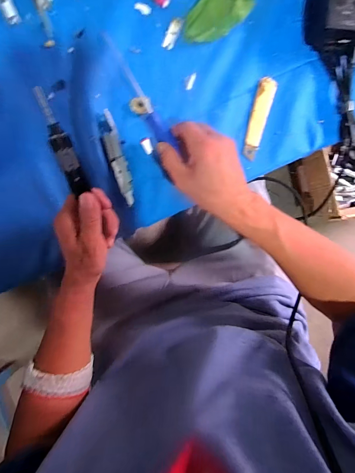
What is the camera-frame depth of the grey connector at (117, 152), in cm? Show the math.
Edge pixels: (104, 110), (133, 204)
Actual span across the line of sight ≈ 13.2 cm
Span in the image = √((133 - 104)² + (204 - 110)²) = 98 px
Focal length ≈ 290 px
Depth = focal length · actual span / span in the image = 290 · 13.2 / 98 = 39.1 cm
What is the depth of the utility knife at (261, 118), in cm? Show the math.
Edge pixels: (270, 77), (246, 158)
Actual span across the line of sight ≈ 11.8 cm
Span in the image = √((270 - 246)² + (158 - 77)²) = 84 px
Depth = focal length · actual span / span in the image = 290 · 11.8 / 84 = 40.7 cm
